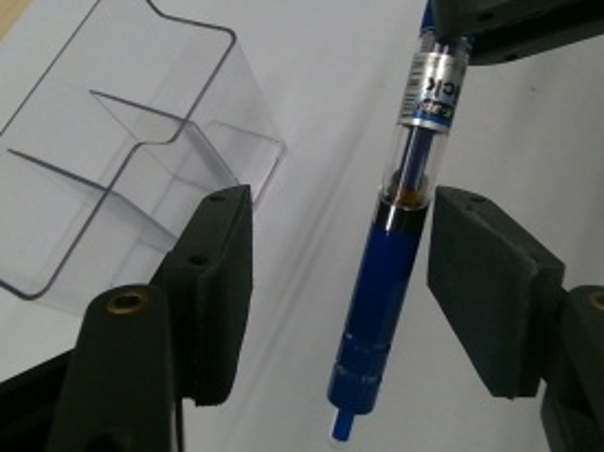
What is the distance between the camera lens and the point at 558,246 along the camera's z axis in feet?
0.717

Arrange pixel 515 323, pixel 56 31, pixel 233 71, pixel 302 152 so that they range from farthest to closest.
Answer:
pixel 56 31 → pixel 302 152 → pixel 233 71 → pixel 515 323

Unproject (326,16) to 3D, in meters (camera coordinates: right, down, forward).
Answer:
(0.016, -0.135, 0.305)

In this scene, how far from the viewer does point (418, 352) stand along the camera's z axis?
0.216 m

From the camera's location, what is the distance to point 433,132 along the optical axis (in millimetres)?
93

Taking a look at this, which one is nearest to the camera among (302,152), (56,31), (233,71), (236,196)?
(236,196)

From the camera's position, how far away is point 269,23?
314mm

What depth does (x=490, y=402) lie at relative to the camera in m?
0.201

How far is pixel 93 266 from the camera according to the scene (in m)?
0.168

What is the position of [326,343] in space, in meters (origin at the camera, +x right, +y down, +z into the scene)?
(0.012, 0.056, 0.227)

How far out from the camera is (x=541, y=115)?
245mm

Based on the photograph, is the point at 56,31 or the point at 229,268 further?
the point at 56,31

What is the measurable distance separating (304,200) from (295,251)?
2.9cm

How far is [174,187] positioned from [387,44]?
0.548 feet

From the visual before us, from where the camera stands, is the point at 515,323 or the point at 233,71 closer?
the point at 515,323

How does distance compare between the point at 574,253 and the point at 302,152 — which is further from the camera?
the point at 302,152

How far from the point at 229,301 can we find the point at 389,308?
0.115ft

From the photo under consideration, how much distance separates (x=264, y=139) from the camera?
0.247m

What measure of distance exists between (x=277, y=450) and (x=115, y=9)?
20.7 cm

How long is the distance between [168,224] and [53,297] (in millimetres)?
55

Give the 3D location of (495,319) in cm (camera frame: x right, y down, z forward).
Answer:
(3.5, 1.7, 8.5)

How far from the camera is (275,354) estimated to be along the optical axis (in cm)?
23.1

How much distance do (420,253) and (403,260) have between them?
0.139 m
